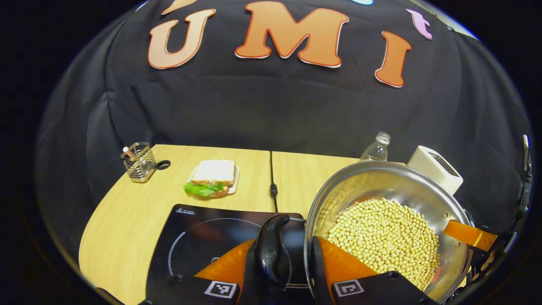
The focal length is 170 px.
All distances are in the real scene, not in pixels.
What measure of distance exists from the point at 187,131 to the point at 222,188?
399mm

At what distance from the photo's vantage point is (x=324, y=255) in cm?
9.0

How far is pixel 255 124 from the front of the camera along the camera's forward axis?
58.9 cm

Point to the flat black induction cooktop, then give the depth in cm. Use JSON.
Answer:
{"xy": [199, 236], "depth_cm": 22.5}

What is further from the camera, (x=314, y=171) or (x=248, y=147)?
(x=248, y=147)

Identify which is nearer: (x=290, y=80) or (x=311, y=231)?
(x=311, y=231)

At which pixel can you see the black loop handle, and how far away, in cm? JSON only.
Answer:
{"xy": [270, 246], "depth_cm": 10.4}

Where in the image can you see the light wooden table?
(120, 226)

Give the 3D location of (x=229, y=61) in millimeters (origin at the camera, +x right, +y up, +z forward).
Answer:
(-141, 345, 468)

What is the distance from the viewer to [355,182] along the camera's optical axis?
20.2cm

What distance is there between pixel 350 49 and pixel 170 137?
823 millimetres

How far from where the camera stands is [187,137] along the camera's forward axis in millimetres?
647

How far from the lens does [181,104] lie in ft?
1.843

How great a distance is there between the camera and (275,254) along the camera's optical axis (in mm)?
99

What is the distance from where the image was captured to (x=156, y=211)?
30.1cm

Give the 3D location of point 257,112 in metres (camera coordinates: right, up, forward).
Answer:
(-0.049, 0.157, 0.566)

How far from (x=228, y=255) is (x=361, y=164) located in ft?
0.652

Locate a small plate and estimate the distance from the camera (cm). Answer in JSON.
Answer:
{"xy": [233, 186], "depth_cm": 40.3}

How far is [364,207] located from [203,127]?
608mm

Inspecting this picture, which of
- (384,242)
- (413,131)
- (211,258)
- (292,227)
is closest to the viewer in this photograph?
(384,242)

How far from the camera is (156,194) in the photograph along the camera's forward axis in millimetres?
351
